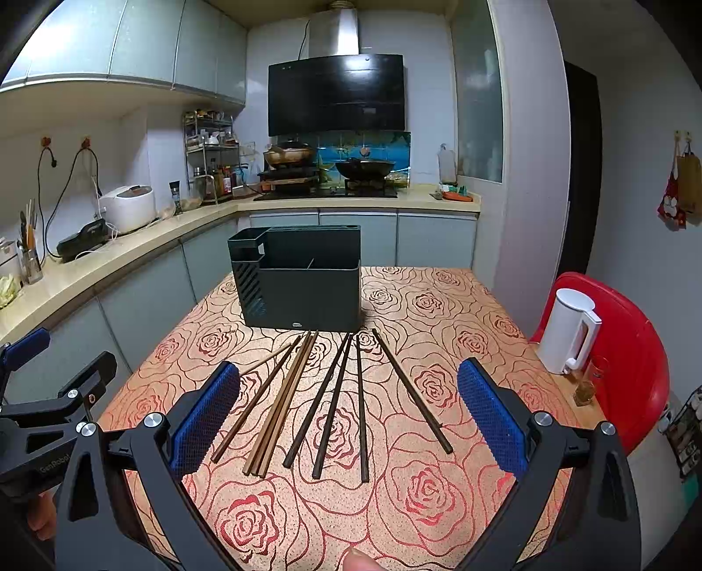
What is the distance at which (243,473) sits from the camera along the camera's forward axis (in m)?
0.215

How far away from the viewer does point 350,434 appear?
269 millimetres

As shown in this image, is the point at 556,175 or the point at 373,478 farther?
the point at 556,175

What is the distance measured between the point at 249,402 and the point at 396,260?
1078 mm

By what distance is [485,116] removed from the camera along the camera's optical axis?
0.925m

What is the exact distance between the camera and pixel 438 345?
0.408 metres

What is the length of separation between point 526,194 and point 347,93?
3.835ft

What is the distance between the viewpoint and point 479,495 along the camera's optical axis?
0.181 meters

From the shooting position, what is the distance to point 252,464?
0.226 metres

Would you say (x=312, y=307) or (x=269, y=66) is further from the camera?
(x=269, y=66)

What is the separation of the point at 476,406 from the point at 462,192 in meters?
1.364

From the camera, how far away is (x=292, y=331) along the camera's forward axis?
45.5cm

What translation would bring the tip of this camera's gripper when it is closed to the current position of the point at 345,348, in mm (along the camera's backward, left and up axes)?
(-277, 6, -56)

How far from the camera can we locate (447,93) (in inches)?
51.86

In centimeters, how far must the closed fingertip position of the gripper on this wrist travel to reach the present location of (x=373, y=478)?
17.6

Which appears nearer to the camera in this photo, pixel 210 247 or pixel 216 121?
pixel 210 247

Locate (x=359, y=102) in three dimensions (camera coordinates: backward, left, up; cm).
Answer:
(-133.0, -6.5, 110.4)

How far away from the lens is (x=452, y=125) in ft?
4.634

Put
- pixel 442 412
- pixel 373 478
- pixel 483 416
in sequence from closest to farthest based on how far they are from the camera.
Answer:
1. pixel 483 416
2. pixel 373 478
3. pixel 442 412

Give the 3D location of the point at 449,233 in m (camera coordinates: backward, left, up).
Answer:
(-1.188, -0.472, 0.259)

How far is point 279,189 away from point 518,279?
1.294 metres

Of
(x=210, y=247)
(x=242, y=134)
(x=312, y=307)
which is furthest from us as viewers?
(x=242, y=134)

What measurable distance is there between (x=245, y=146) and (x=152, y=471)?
200.8cm

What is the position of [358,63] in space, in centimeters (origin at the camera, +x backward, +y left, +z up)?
(-120.9, -6.1, 134.7)

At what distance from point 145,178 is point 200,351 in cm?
120.7

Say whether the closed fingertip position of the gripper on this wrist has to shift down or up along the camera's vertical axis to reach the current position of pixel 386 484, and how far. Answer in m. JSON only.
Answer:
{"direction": "down", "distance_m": 0.153}

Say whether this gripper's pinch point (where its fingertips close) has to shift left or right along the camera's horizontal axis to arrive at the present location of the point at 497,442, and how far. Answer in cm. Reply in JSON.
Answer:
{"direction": "right", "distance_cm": 4.9}
